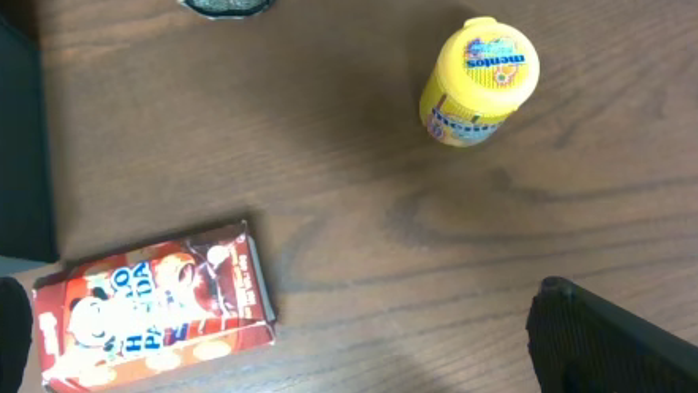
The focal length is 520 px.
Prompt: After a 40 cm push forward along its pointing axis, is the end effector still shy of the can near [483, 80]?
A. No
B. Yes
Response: A

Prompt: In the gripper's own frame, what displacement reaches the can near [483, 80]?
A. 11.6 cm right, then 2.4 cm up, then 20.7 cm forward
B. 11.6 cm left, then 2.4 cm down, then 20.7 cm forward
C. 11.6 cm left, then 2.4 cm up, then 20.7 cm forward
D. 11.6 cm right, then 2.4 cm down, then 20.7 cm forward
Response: D

